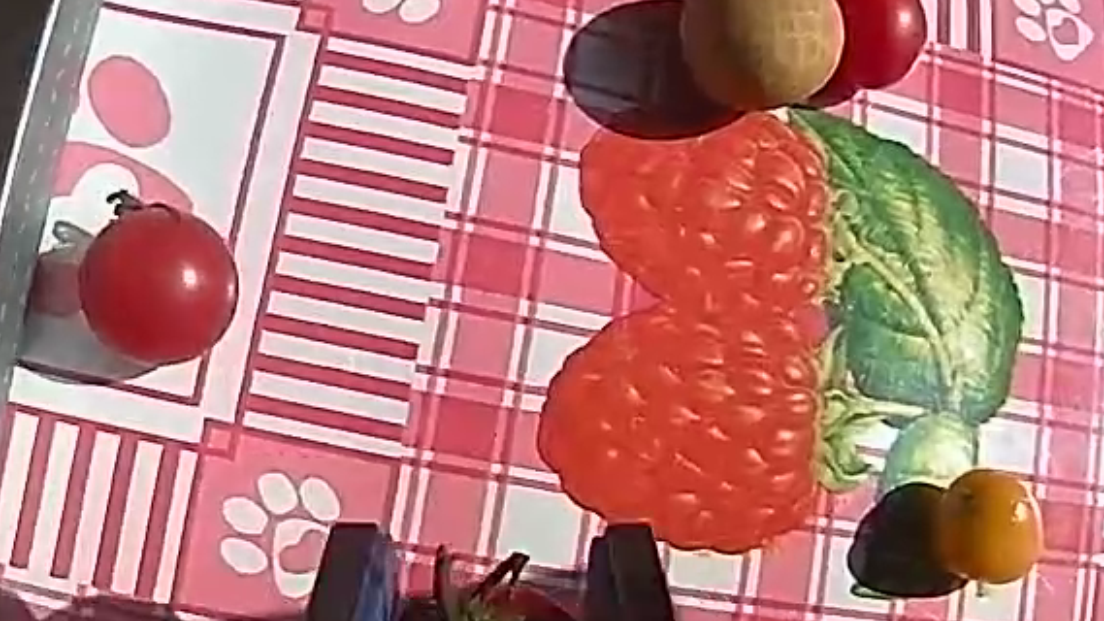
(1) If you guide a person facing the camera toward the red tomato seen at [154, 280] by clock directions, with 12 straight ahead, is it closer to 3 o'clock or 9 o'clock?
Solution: 3 o'clock.
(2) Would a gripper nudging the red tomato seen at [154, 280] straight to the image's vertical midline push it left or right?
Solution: Right.
